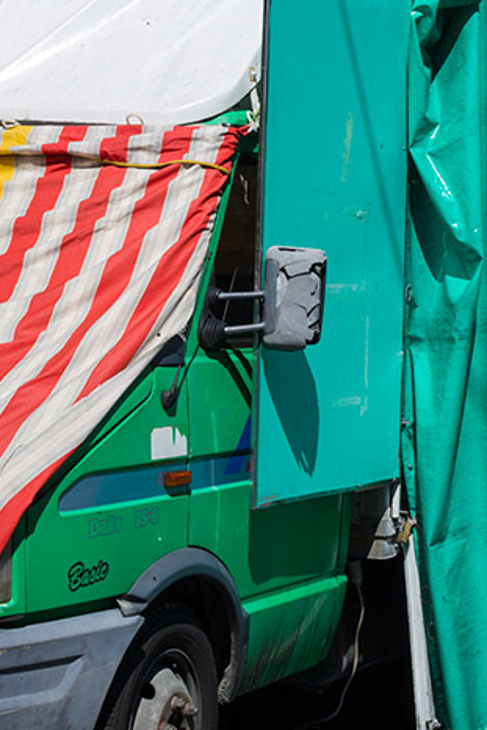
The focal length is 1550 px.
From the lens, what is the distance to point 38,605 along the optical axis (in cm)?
439

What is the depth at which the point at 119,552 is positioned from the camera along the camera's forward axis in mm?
4705

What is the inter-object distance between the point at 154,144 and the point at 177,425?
3.05ft

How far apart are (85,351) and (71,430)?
38cm

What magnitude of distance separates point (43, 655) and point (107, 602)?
37cm

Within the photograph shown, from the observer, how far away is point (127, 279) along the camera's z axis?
4961mm

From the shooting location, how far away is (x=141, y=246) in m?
5.01

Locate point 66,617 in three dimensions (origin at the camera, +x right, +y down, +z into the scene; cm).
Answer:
(-51, 73, 453)

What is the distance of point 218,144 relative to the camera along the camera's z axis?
16.8 ft

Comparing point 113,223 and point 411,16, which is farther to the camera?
point 411,16

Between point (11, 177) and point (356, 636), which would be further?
point (356, 636)

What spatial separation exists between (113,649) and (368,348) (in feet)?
5.59

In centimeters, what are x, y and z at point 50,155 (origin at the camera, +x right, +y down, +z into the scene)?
(-65, -71, 522)

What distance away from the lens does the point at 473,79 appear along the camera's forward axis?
6073 mm

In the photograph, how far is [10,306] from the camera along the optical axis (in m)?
5.05

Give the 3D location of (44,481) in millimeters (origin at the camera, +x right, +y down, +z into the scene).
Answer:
(-553, 323, 4339)

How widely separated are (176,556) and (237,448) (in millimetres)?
545

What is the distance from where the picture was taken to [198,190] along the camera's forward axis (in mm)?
5049

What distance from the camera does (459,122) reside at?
6.08 meters

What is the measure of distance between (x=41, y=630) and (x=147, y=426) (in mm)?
746
